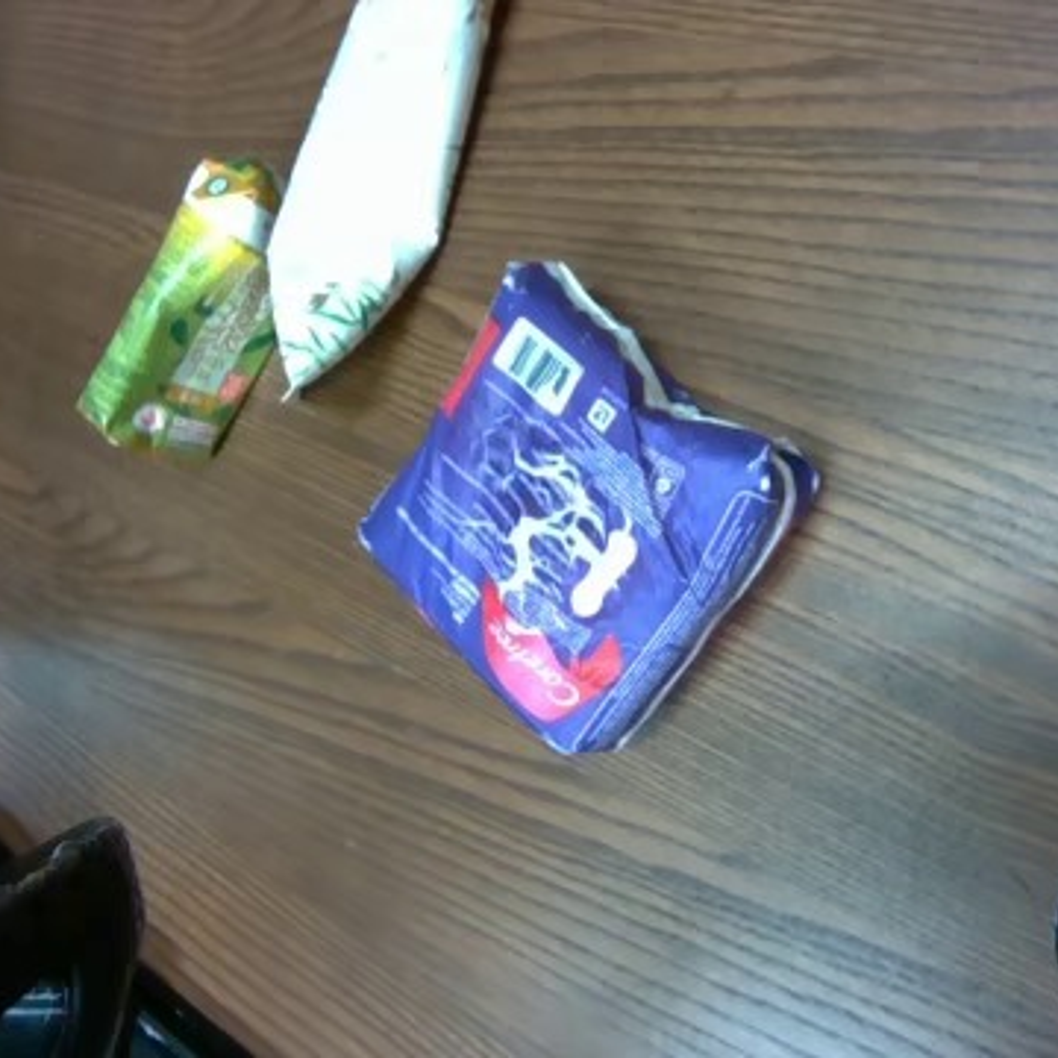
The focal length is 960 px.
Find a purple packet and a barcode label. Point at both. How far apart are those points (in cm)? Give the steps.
Purple packet: pixel (586, 512), depth ≈ 31.1 cm
Barcode label: pixel (527, 357), depth ≈ 32.2 cm
Difference in the image plane ≈ 5.6 cm
Depth difference = 32.2 - 31.1 = 1.1 cm
Distance = √(difference in the image plane² + depth difference²) = √(5.6² + 1.1²) = 5.7 cm
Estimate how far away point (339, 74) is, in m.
0.386
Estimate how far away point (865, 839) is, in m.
0.325
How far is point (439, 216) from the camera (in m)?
0.403
